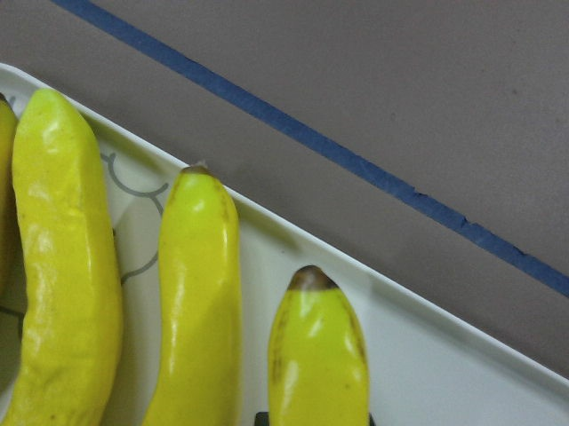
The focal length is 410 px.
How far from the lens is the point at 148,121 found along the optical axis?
20.5cm

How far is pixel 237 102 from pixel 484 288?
158 millimetres

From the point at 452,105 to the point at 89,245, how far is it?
191 mm

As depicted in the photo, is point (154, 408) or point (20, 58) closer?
point (154, 408)

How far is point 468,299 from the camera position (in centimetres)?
21.0

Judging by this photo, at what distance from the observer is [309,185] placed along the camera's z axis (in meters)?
0.209

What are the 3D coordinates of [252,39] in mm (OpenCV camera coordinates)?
(-17, -91, 214)

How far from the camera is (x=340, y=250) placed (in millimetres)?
206

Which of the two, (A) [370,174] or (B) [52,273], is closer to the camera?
(B) [52,273]

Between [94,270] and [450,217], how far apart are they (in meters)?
0.170

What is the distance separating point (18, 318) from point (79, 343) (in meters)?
0.053

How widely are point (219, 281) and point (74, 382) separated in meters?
0.068

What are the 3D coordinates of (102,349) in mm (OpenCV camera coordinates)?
(-74, 54, 167)

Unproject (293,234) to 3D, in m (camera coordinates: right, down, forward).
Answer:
(0.004, 0.009, 0.197)

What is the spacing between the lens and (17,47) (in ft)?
0.667

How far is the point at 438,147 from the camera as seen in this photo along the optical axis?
0.217 metres

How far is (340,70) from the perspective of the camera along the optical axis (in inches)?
8.54

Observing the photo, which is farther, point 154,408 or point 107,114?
point 107,114

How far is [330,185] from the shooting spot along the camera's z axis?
8.26 inches

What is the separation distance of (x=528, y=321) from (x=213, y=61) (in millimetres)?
209

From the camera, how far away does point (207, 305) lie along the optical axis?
6.49 inches
